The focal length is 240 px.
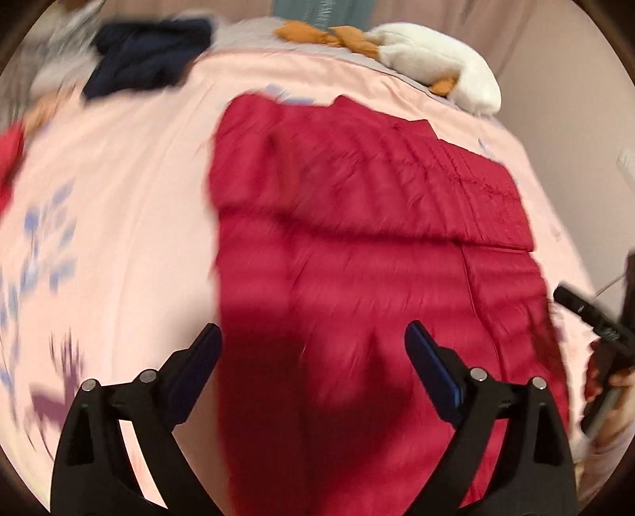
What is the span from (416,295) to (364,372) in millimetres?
66

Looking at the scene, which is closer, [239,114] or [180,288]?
[180,288]

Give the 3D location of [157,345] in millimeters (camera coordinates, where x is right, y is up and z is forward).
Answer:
(-93, -51, 115)

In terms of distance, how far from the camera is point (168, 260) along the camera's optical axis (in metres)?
0.149

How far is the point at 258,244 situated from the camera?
15.2 cm

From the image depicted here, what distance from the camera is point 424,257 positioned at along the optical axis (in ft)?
0.585

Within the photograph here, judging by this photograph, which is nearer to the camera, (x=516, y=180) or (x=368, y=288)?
(x=368, y=288)

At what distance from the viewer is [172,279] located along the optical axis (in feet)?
0.466

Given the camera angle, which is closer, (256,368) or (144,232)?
(256,368)

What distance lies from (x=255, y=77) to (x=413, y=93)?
1.206ft

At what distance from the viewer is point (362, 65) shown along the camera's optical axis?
418 mm

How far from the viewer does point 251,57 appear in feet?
1.228

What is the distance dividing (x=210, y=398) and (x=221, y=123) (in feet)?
0.753

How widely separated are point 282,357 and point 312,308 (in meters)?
0.033

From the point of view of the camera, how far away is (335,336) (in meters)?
0.132

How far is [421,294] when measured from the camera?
160 mm

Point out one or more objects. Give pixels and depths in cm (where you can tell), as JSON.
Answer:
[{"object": "dark navy garment", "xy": [147, 56]}, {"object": "bed", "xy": [131, 191], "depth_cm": 18.0}]

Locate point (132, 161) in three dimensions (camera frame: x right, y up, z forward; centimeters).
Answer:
(-20.9, 11.0, 20.5)
